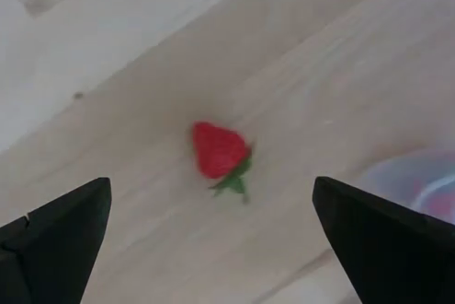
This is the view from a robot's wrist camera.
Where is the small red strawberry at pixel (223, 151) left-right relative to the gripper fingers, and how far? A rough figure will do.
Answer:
right: 10mm
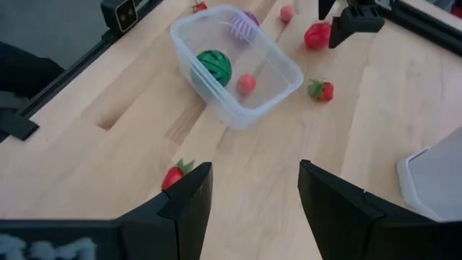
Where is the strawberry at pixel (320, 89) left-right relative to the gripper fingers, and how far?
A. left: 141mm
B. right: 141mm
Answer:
B
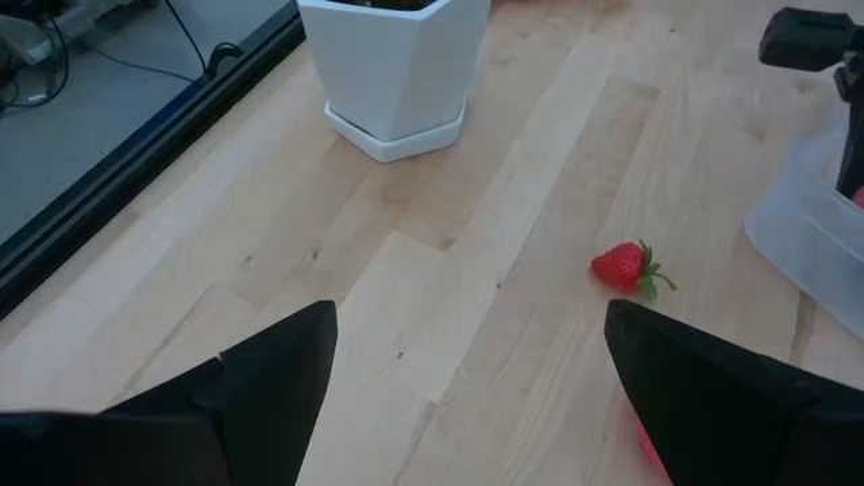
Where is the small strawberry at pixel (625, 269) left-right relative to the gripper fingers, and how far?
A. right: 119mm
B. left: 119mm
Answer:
A
